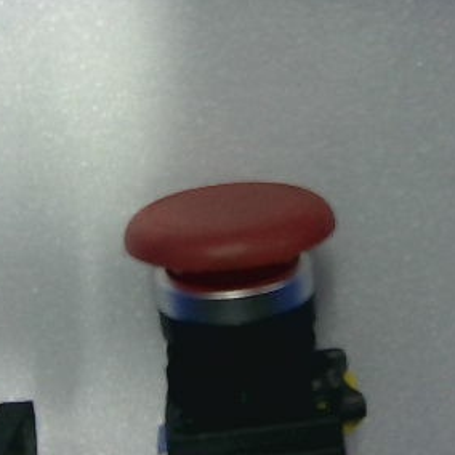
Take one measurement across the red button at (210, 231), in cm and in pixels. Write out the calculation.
Physical span ≈ 3.7 cm
Edges: (127, 245), (331, 213)
Span in pixels = √((331 - 127)² + (245 - 213)²) = 206 px
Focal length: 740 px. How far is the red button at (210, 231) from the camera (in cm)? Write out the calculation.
Depth = focal length · physical span / span in pixels = 740 · 3.7 / 206 = 13.3 cm
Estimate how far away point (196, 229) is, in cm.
12.8
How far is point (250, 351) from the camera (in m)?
0.130
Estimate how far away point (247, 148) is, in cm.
15.7
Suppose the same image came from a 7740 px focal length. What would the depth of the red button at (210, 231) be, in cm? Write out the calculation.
Depth = focal length · physical span / span in pixels = 7740 · 3.7 / 206 = 139.0 cm
